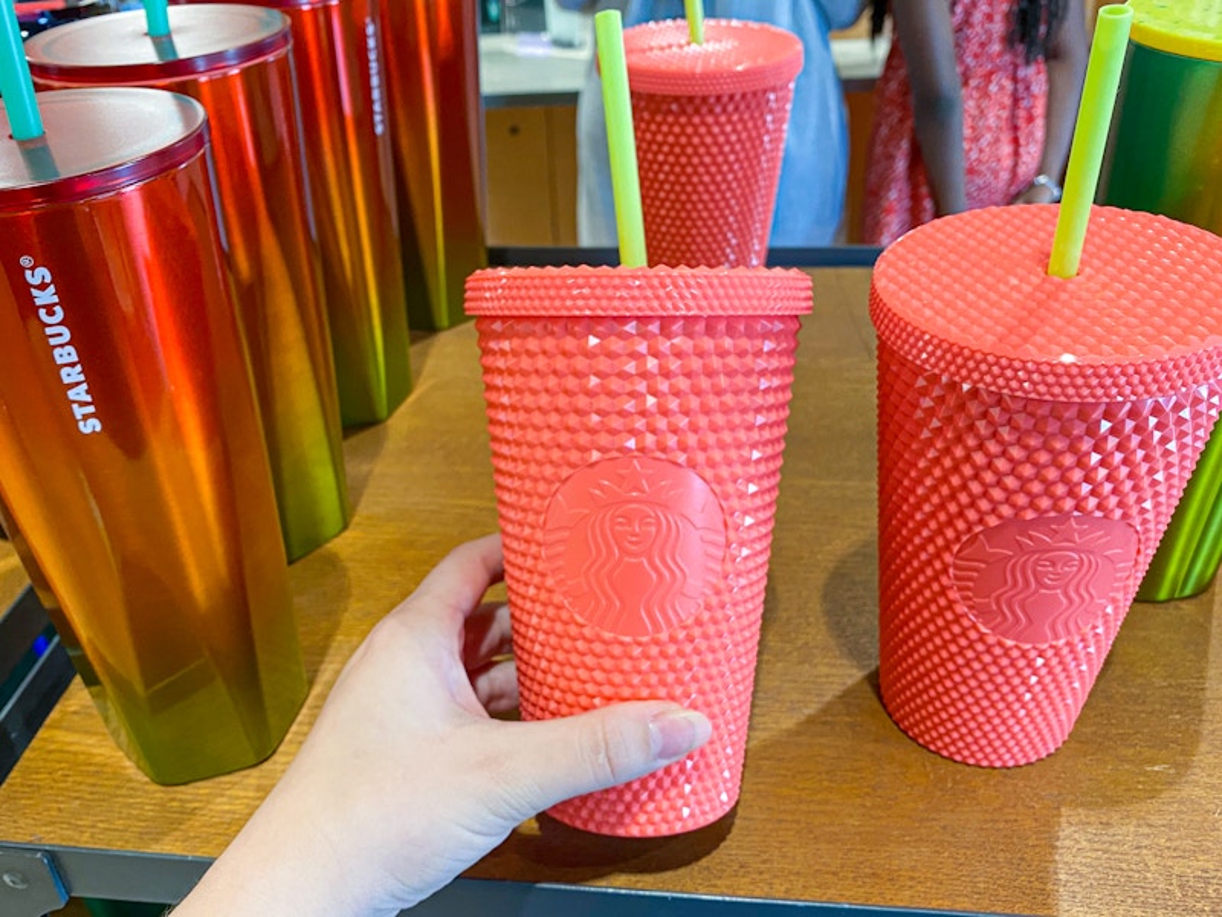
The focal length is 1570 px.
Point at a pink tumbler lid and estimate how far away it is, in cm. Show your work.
Pixel: (634, 291)
Edges: (466, 294), (808, 291)
Span in pixels = √((808 − 466)² + (294 − 291)²) = 342 px
Real span ≈ 9.4 cm
Depth = focal length × real span / span in pixels = 1570 × 9.4 / 342 = 43.2 cm
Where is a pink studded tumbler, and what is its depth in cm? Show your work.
Pixel: (640, 502)
Edges: (631, 268), (654, 832)
Span in pixels = √((654 − 631)² + (832 − 268)²) = 564 px
Real span ≈ 16.3 cm
Depth = focal length × real span / span in pixels = 1570 × 16.3 / 564 = 45.4 cm
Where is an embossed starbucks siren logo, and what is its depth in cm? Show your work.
Pixel: (1044, 575)
Edges: (958, 592), (1135, 555)
Span in pixels = √((1135 − 958)² + (592 − 555)²) = 181 px
Real span ≈ 5.4 cm
Depth = focal length × real span / span in pixels = 1570 × 5.4 / 181 = 46.8 cm
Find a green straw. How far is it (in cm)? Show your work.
Pixel: (619, 138)
Edges: (607, 9), (634, 266)
Span in pixels = √((634 − 607)² + (266 − 9)²) = 258 px
Real span ≈ 7.8 cm
Depth = focal length × real span / span in pixels = 1570 × 7.8 / 258 = 47.5 cm
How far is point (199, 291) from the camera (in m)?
0.47
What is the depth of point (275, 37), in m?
0.54
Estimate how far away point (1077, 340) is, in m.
0.43
